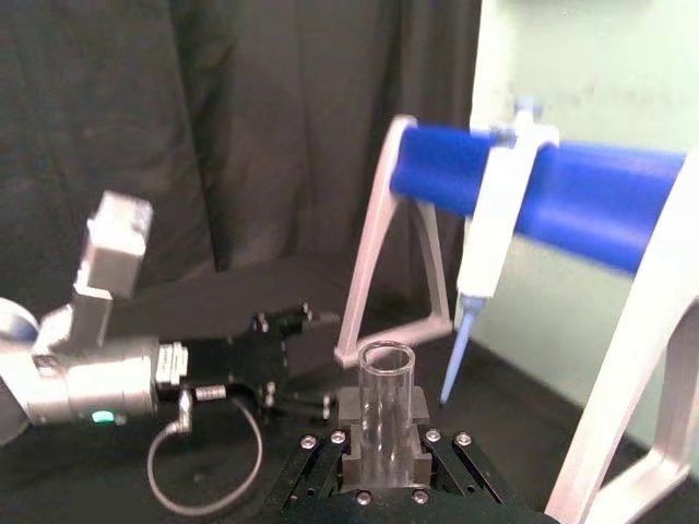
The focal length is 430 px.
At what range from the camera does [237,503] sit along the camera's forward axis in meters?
0.347

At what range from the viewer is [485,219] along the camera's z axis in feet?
1.007

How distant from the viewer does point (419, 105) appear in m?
0.773

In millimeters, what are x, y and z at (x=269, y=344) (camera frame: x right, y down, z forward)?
(-65, 67, 351)

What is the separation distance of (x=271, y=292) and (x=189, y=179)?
0.224 meters

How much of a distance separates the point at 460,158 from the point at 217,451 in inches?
13.59

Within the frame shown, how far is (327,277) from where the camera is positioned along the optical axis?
739mm

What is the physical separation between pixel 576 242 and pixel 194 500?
354 millimetres

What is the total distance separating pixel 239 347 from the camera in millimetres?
343

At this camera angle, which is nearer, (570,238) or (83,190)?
(570,238)

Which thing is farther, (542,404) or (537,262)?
(537,262)

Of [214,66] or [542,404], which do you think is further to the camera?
[214,66]

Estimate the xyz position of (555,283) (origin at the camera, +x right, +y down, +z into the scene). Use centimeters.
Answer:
(38.1, 3.8, 79.1)

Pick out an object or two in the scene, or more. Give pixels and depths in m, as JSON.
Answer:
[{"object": "test tube", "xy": [384, 395], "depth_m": 0.133}]

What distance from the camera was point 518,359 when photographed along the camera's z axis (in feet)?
2.987

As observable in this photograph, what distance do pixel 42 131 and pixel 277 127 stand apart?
334 millimetres

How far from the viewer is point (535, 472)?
382mm

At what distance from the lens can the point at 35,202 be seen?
1.944 feet
